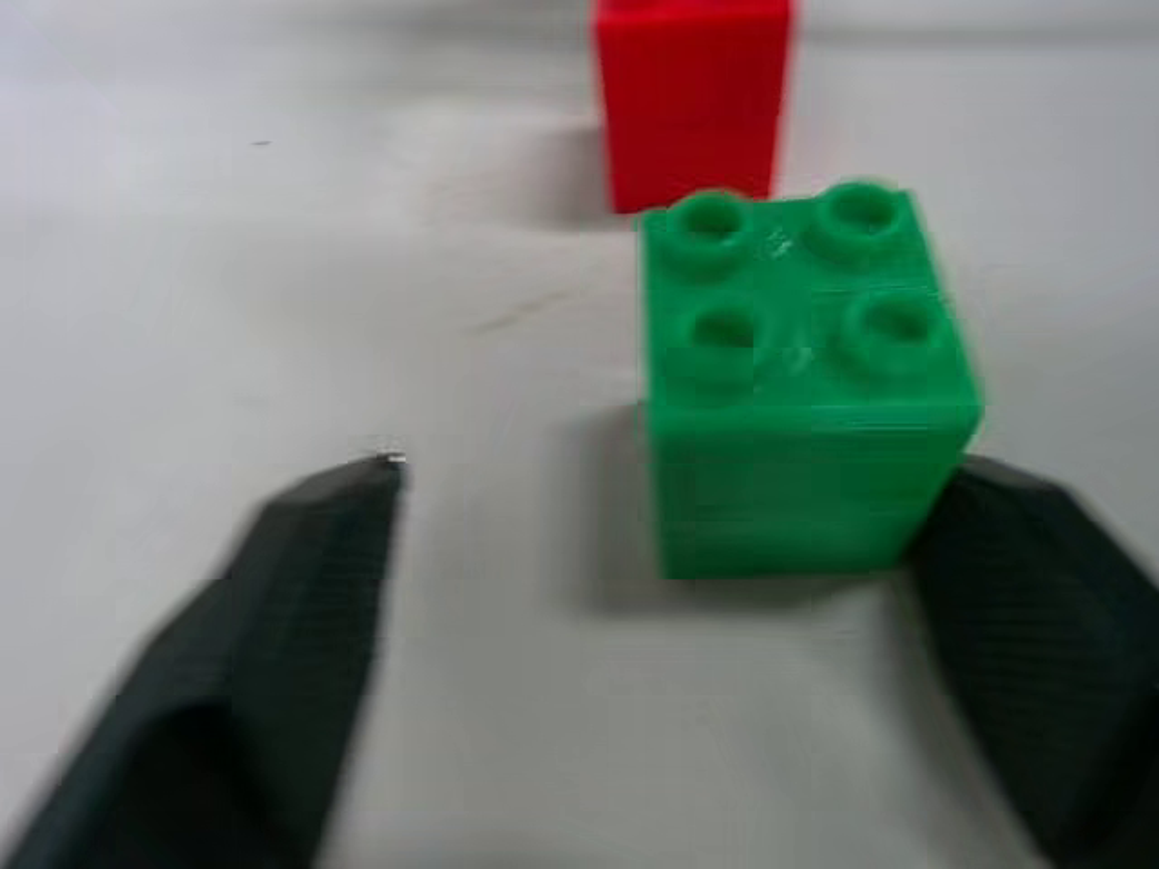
[INFO] physical length of the small green studded plastic cube: 4.6 cm.
[INFO] estimated width of the small green studded plastic cube: 3.2 cm.
